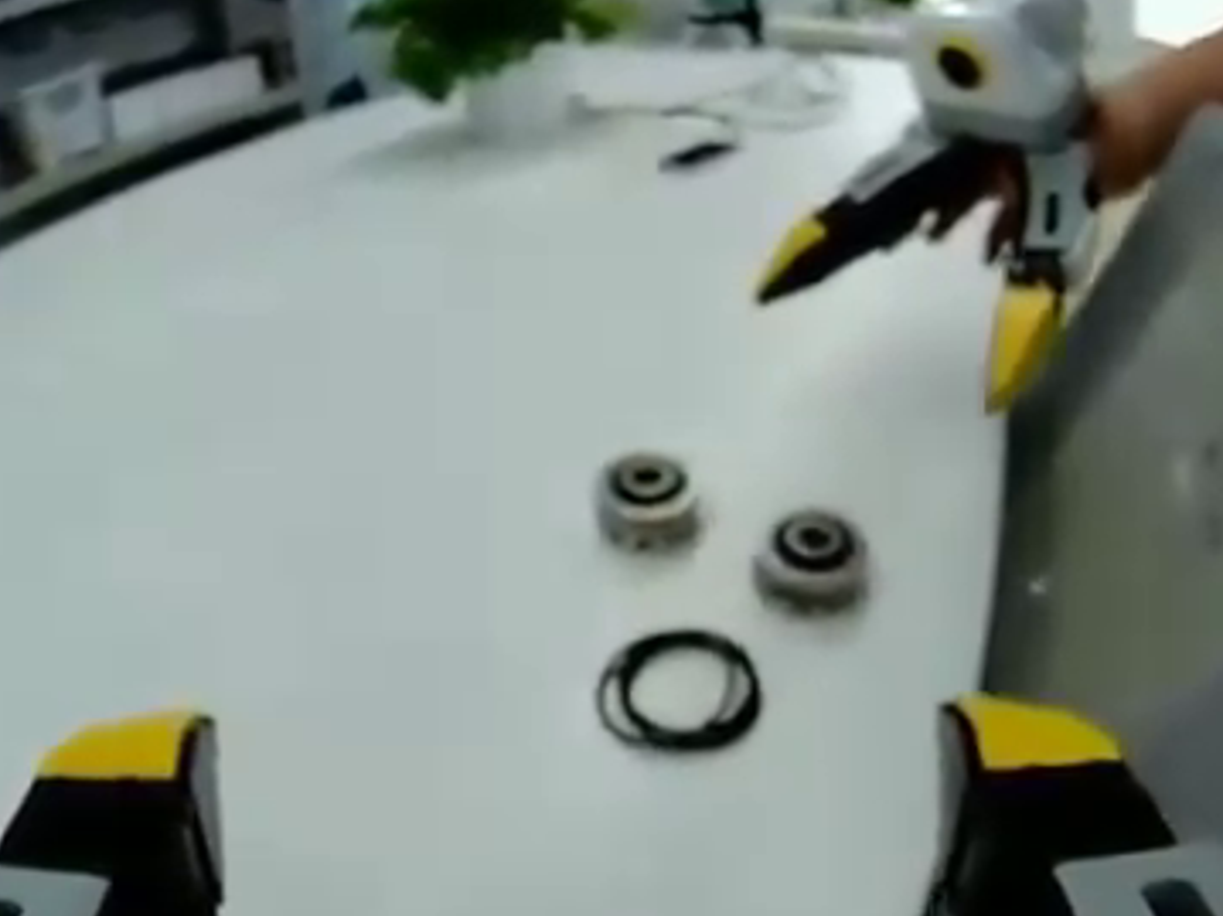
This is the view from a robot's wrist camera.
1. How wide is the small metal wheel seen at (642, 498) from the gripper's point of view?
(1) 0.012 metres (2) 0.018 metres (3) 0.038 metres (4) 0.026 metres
(3)
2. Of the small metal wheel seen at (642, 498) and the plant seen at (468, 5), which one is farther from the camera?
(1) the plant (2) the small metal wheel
(1)
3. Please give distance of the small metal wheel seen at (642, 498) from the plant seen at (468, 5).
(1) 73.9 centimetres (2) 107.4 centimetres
(1)
